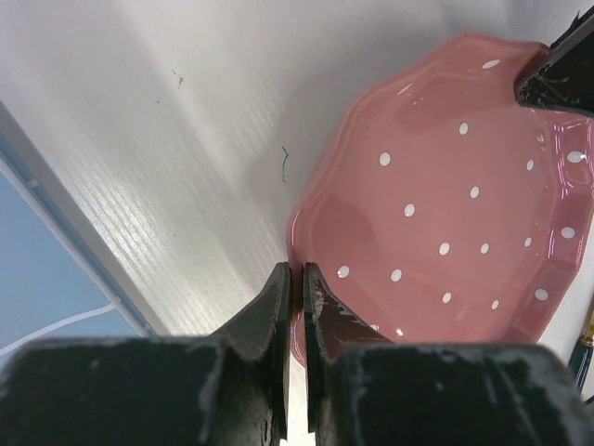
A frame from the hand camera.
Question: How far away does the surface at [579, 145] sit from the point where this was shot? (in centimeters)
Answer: 17.5

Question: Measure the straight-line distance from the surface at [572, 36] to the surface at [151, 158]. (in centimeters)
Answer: 17.7

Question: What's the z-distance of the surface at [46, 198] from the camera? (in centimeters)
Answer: 14.7

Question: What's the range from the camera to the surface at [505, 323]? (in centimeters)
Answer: 20.2

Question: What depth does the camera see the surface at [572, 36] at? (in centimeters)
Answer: 14.1

